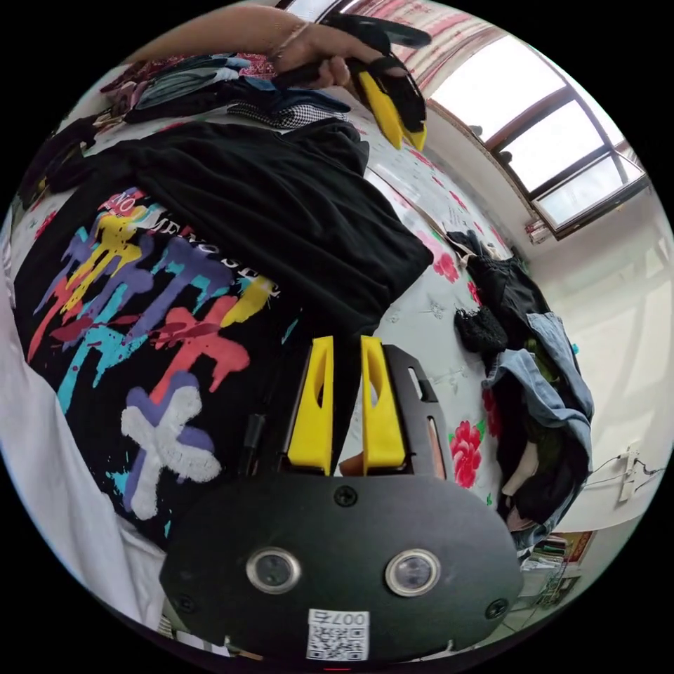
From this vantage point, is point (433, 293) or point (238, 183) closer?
point (238, 183)

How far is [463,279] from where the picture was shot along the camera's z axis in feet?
1.66

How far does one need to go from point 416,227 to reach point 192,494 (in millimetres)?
685

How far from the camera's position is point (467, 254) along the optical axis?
53.2 cm

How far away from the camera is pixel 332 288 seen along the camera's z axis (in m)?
0.25

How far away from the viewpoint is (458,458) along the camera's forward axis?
305 millimetres

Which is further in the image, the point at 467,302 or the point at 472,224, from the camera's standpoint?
the point at 472,224

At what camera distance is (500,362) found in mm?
417

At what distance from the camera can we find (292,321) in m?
0.23

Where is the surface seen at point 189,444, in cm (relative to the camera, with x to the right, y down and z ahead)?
(-13.6, 9.5, 14.0)

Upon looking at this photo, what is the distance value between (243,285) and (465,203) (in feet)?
5.29

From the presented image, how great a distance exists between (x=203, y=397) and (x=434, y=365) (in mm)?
354

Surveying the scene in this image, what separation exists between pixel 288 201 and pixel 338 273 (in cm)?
14.4

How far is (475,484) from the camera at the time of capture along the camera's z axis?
31.5 cm

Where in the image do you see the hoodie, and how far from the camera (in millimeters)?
(175, 316), 170 millimeters

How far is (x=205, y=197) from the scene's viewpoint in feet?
0.65

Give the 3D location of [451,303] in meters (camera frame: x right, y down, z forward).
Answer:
(0.283, -0.096, 0.424)

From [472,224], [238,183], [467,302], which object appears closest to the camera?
[238,183]
